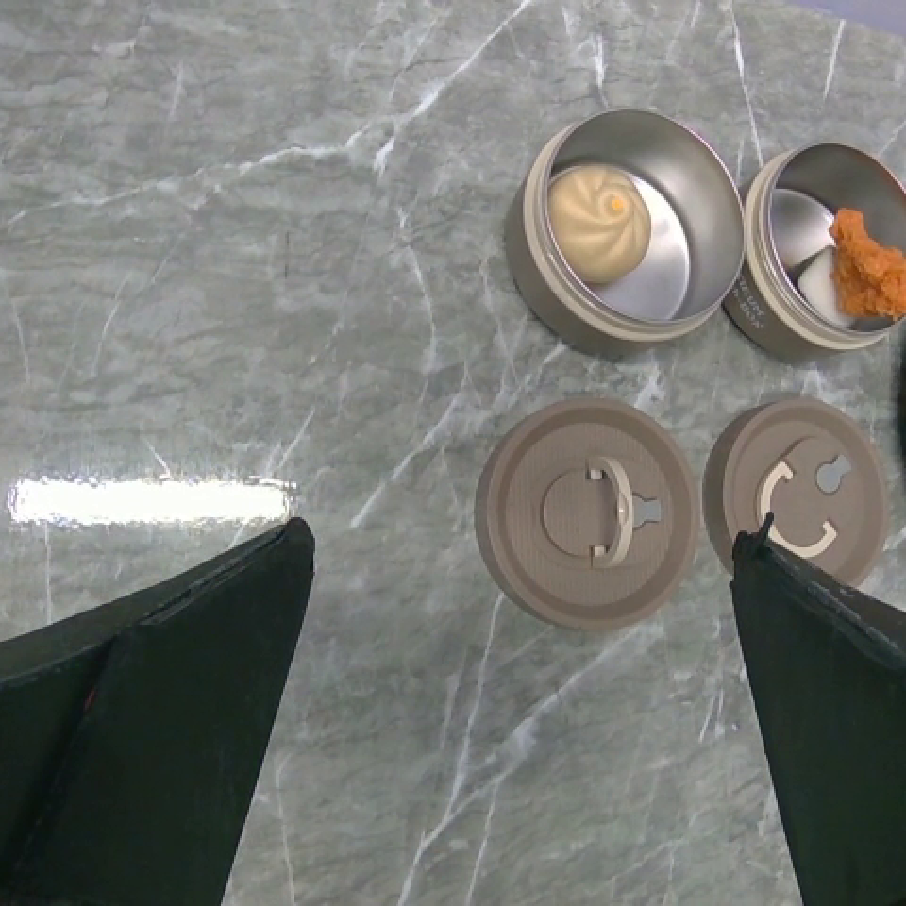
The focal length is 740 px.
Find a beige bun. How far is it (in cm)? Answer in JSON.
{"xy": [601, 197], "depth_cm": 35.8}
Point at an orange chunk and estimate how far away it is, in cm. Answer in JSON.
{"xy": [871, 265], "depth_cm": 39.2}
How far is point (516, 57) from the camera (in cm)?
40.1
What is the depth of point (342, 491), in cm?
34.2
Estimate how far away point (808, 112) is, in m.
0.471
